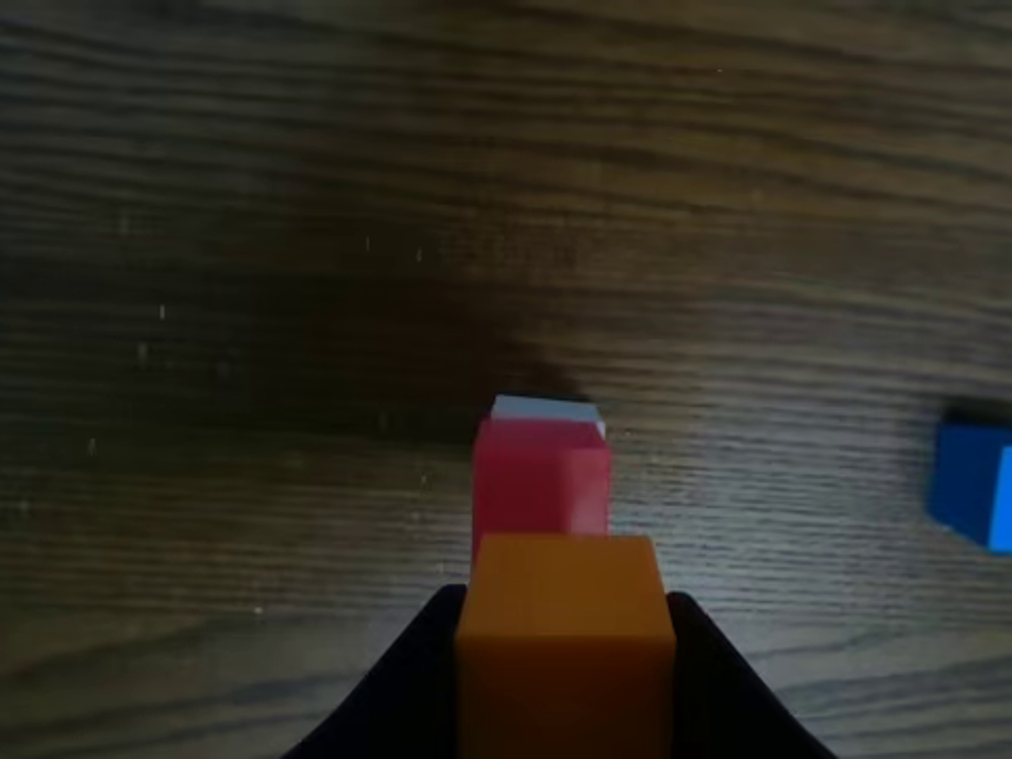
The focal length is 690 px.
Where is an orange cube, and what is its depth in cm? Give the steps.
Pixel: (563, 641)
Edge pixels: (456, 646), (673, 646)
Span in pixels = 673 - 456 = 217 px
Physical span ≈ 2.5 cm
Depth = focal length · physical span / span in pixels = 690 · 2.5 / 217 = 7.9 cm
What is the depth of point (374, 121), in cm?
16.8
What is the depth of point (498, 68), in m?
0.168
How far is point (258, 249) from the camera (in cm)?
17.0
